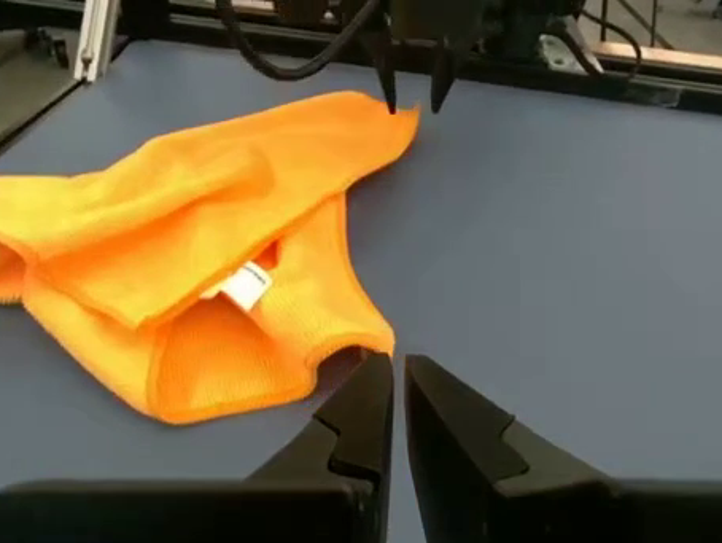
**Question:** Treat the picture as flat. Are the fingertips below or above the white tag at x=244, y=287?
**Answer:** Below.

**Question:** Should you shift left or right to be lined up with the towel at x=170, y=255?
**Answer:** Left.

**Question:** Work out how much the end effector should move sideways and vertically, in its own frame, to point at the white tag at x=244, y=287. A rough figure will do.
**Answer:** Left: 2in, down: 1in.

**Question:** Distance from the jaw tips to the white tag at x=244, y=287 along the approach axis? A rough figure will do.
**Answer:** 5in.

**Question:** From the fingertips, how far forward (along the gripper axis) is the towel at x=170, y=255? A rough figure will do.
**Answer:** 6in.

